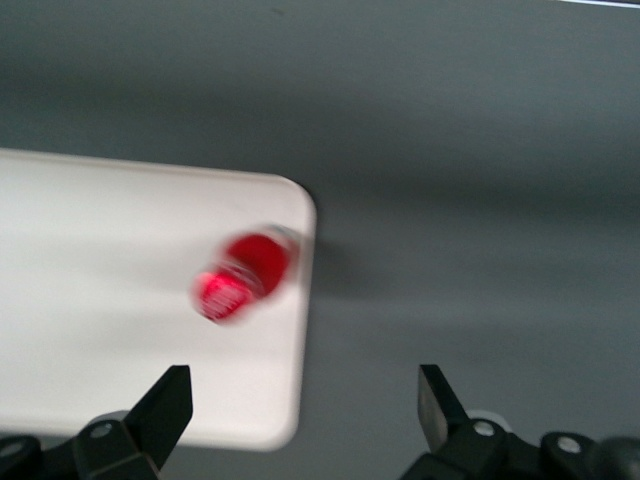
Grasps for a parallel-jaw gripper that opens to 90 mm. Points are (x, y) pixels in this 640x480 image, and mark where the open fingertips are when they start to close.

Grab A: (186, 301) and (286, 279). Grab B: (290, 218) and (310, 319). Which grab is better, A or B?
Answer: A

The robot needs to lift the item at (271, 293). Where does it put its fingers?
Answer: [[211, 246], [278, 307]]

